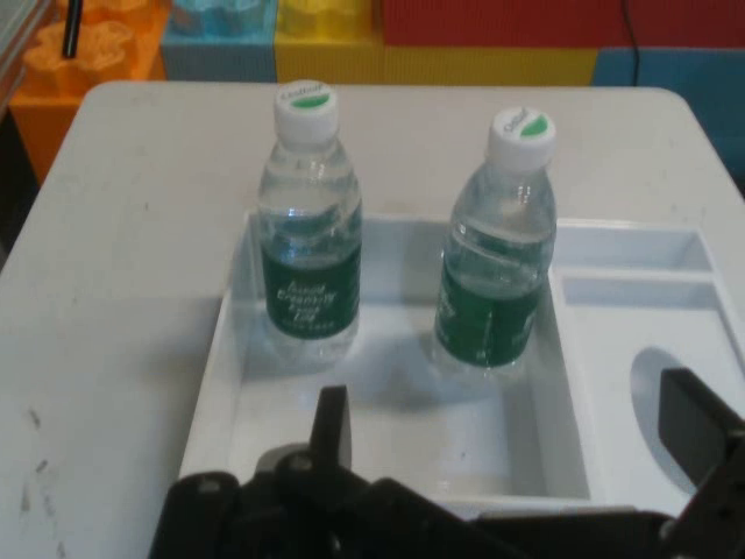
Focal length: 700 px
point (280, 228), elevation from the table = 122 millimeters
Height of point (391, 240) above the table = 59 millimeters
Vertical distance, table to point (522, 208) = 149 millimeters
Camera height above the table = 378 millimeters
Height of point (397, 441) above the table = 0 millimeters
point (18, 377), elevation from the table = 0 millimeters
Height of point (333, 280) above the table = 84 millimeters
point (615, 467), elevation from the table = 72 millimeters
